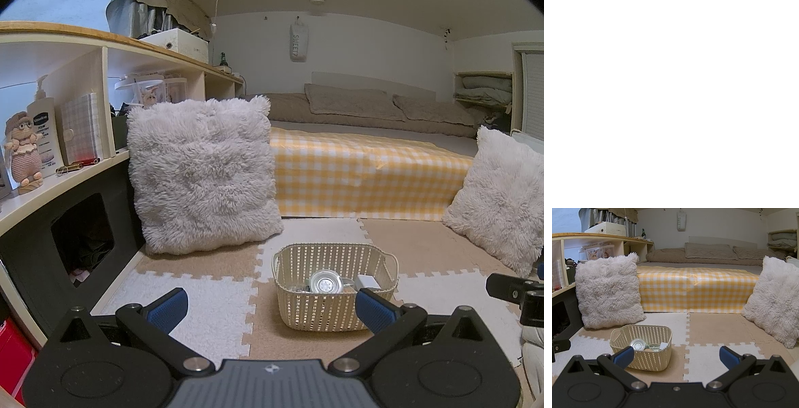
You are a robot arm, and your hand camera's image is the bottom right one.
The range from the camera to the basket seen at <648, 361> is 350 mm.
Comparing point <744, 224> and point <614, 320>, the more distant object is point <744, 224>.
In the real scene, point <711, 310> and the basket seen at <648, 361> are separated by 508 mm, point to point.
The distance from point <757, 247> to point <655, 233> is 1737 mm.
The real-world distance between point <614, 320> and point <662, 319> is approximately 254 mm.
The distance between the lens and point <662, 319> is 704 mm.
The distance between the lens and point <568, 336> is 526 mm.
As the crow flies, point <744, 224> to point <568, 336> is 2560 mm.
